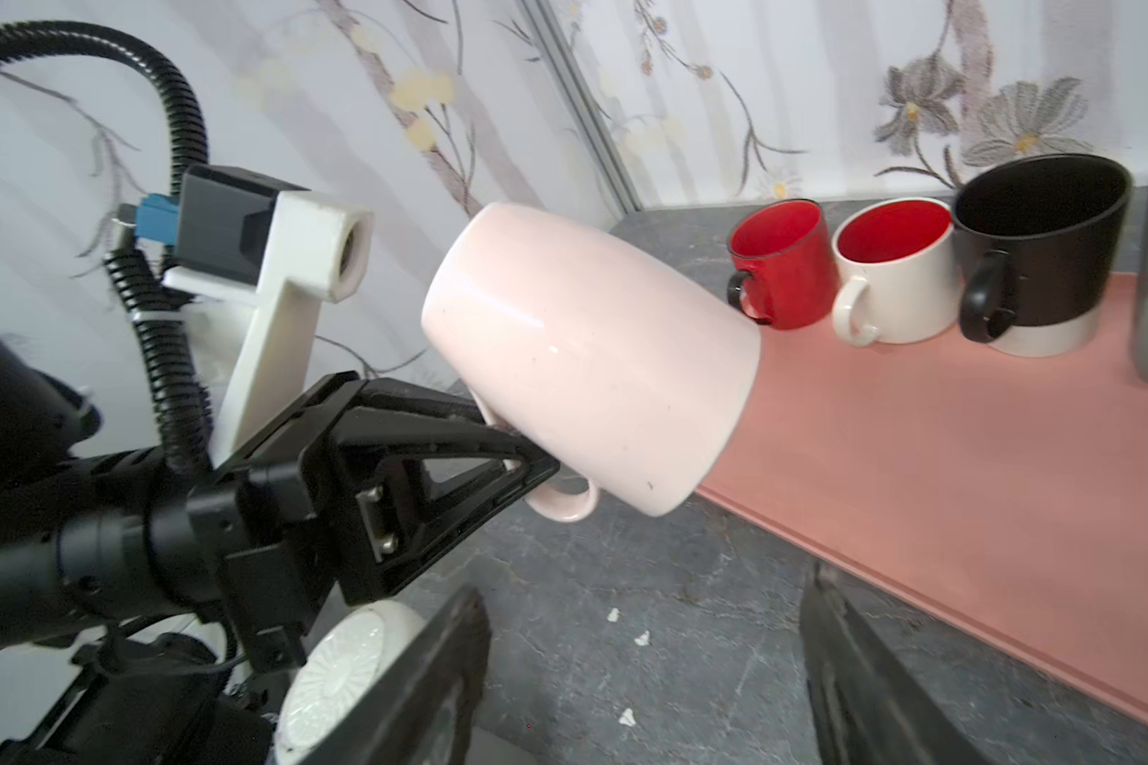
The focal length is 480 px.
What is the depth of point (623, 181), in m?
0.890
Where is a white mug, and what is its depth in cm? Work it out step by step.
Location: (601, 356)
Edge pixels: (433, 279), (715, 461)
Size in pixels = sqrt((715 - 433)^2 + (461 - 279)^2) = 336 px
Actual size ≈ 10.3 cm
Distance from the camera = focal length * actual size / size in pixels = 480 * 10.3 / 336 = 14.7 cm
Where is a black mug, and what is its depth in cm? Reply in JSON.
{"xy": [1040, 211], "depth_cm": 32.4}
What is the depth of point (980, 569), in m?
0.261
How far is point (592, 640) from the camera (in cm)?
33.3
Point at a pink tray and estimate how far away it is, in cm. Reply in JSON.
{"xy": [1077, 509], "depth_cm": 26.0}
